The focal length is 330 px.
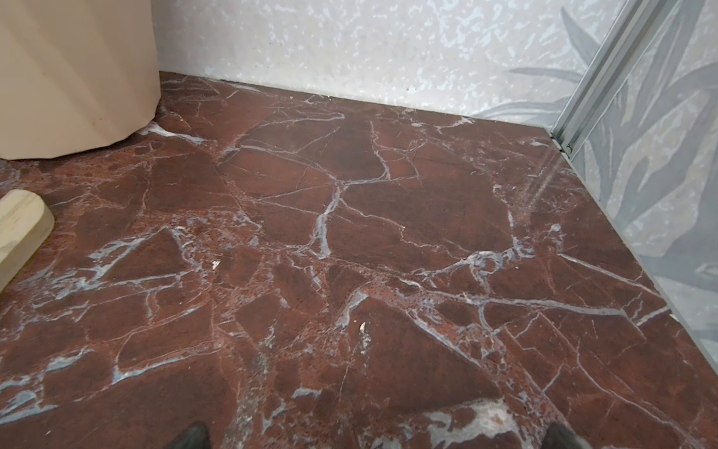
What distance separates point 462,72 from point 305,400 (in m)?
0.400

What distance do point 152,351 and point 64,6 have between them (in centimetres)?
19.3

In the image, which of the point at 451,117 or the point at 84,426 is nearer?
the point at 84,426

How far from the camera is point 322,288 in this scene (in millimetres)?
216

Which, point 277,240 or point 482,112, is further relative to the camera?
point 482,112

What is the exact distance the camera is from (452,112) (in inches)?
17.97

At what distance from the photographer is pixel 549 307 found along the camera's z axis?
231 mm

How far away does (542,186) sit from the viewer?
33.6 cm

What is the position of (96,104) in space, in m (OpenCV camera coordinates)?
(-0.187, -0.078, 0.250)

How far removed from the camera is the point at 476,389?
183 mm

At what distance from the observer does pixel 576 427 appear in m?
0.175

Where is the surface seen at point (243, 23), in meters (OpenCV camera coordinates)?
(-0.128, -0.208, 0.391)

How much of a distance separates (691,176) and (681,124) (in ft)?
0.170

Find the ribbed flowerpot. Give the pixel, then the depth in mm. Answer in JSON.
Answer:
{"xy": [26, 49], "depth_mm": 207}

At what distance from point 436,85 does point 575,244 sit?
255 mm

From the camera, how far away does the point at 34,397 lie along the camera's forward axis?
15.4 centimetres

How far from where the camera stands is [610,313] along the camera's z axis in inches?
9.24

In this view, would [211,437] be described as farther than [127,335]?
No
